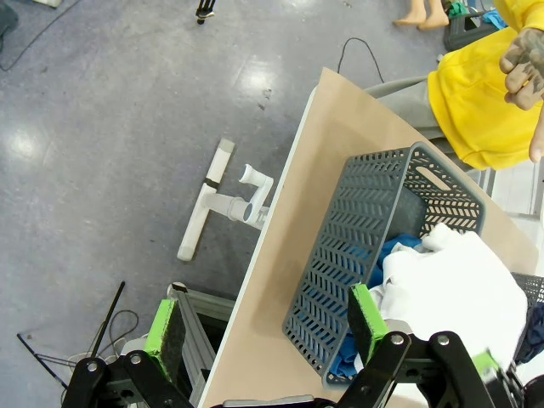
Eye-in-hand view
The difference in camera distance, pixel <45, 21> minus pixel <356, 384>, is 0.78 m.
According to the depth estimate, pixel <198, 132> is 1.19 m from the camera.
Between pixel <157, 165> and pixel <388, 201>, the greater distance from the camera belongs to pixel <157, 165>.
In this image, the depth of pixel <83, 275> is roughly 1.06 m.
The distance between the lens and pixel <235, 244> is 1.30 m.
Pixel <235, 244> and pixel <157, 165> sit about 0.47 m from each other.
